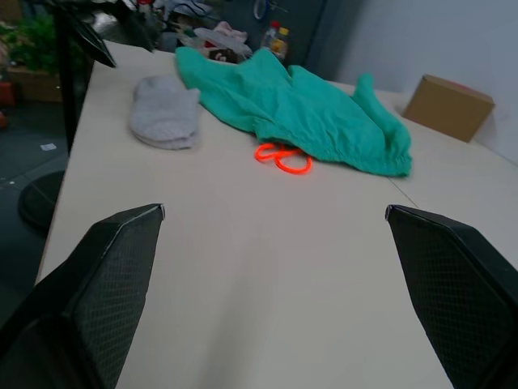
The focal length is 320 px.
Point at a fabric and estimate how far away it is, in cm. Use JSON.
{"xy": [290, 107], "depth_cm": 45.9}
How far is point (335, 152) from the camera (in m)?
0.420
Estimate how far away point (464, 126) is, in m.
0.687
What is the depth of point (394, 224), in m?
0.098
